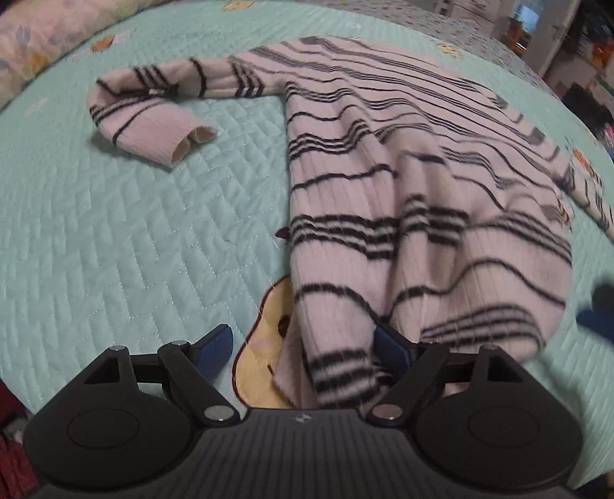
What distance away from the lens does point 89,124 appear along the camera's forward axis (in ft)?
0.771

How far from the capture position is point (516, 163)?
9.74 inches

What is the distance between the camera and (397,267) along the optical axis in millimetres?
144

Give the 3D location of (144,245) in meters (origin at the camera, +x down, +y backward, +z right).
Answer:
(-0.010, -0.171, -0.106)

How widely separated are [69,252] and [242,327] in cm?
14.8

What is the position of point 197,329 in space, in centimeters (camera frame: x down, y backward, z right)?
(3.9, -14.9, -5.9)

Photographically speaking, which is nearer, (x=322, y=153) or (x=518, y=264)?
(x=518, y=264)

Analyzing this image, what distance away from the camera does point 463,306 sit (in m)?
0.135

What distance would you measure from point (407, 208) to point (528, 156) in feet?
0.933

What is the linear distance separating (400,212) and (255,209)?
9.6 cm

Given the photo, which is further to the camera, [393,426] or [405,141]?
[405,141]

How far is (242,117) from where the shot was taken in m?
0.245

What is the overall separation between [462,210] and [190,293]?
0.565 feet

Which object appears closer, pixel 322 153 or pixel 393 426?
pixel 393 426

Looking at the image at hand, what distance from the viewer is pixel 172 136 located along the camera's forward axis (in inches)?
7.81

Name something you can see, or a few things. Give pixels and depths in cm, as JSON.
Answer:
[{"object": "mint quilt", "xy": [114, 230], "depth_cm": 17.4}]

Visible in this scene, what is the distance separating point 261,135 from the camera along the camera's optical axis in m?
0.232

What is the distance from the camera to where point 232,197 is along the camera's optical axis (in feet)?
0.640
